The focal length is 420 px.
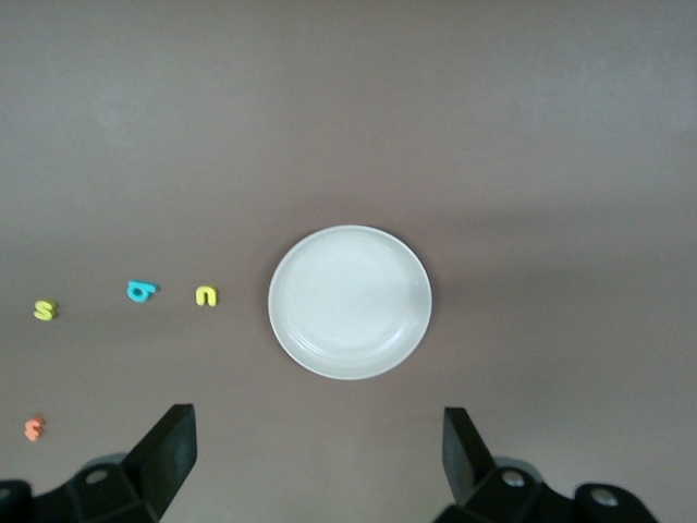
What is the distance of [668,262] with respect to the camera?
541mm

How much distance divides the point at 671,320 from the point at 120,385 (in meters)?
0.742

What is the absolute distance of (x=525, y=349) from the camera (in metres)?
0.564

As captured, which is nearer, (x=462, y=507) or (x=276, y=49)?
(x=462, y=507)

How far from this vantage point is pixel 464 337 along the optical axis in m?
0.556

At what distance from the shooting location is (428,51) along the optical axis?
0.463m

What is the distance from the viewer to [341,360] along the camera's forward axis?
0.546 m

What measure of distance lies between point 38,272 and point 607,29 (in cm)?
72.1

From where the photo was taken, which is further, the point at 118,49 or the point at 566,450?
the point at 566,450

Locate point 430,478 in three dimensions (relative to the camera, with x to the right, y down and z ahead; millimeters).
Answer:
(116, 316, 613)

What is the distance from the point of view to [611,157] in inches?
19.78

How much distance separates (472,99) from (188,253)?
379mm

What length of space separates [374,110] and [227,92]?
0.165m

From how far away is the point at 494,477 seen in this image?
0.106 metres

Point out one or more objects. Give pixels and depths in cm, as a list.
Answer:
- beige plate (350,303): 53.3 cm

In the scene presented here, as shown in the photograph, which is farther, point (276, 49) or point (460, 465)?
point (276, 49)

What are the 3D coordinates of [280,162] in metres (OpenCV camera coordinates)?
(-0.082, -0.116, 0.488)

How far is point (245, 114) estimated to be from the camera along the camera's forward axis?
47.2 cm
